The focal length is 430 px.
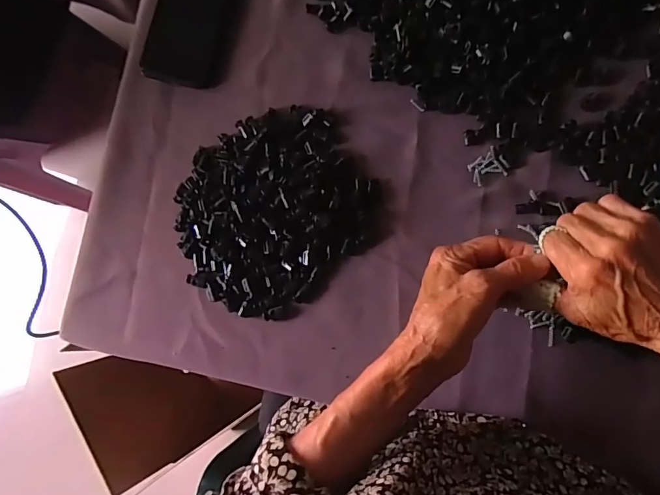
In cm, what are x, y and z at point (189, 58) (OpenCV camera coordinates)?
(-14.2, -19.4, 45.9)

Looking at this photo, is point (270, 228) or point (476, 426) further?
point (270, 228)

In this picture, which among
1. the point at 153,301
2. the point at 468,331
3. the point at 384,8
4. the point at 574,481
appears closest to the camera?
the point at 468,331

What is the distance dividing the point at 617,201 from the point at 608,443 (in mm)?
199

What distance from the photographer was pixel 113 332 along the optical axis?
0.459 metres

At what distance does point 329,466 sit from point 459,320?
5.05 inches

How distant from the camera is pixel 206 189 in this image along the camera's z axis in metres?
0.432

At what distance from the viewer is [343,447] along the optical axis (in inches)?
11.35

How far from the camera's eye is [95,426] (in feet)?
2.325

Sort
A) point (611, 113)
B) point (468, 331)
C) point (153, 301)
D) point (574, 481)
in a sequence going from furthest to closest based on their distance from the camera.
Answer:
point (153, 301)
point (611, 113)
point (574, 481)
point (468, 331)

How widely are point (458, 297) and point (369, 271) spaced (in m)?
0.133

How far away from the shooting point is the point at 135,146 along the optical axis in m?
0.468

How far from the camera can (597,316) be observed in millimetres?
266

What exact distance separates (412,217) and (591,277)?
16.8 cm

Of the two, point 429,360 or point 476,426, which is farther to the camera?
point 476,426

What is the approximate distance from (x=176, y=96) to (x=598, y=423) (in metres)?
0.501

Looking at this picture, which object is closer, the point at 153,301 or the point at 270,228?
the point at 270,228

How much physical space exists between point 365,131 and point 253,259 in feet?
0.527

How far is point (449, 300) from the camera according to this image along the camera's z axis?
0.279m

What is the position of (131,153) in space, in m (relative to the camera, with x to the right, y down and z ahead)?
(-0.202, -0.097, 0.469)

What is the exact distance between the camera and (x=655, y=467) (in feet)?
1.051

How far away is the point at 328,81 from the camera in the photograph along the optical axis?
430 millimetres

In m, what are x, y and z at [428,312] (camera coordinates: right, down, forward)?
(0.066, 0.044, 0.284)
